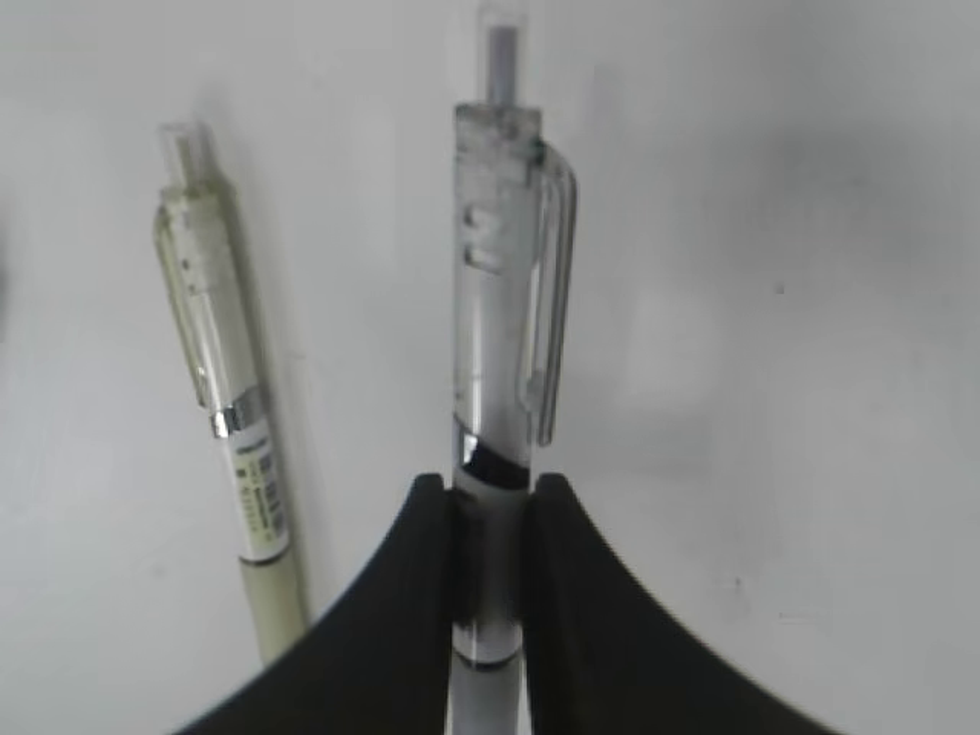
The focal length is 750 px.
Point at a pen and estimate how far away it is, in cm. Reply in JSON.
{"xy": [189, 228], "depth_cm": 14.2}
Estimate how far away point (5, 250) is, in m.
0.161
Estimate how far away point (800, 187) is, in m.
0.129
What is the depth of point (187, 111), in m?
0.141
